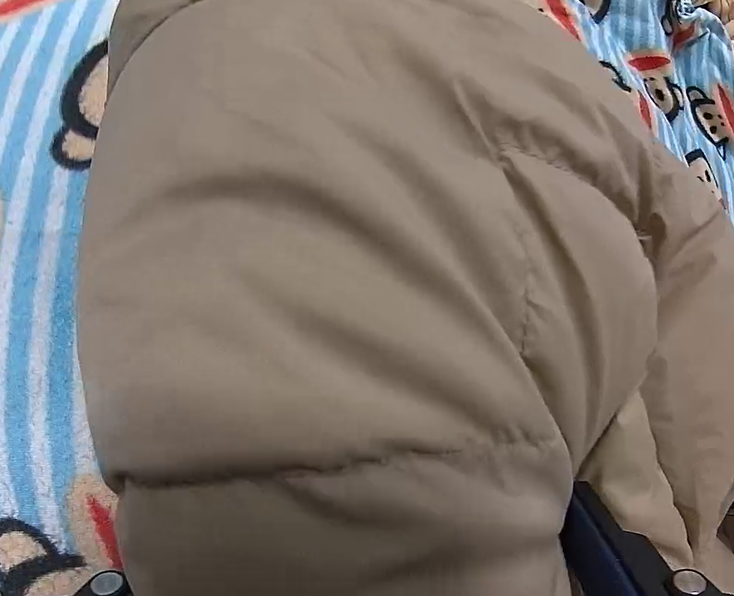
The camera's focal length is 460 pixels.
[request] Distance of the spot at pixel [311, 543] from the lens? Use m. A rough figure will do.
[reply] 0.06 m
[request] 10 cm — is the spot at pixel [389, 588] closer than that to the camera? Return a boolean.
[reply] true
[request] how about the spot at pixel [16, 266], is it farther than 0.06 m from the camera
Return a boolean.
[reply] true
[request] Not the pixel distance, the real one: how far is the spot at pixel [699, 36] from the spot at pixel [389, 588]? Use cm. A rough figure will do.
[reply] 56 cm
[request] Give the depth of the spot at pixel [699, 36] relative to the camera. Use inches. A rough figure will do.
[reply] 14 in
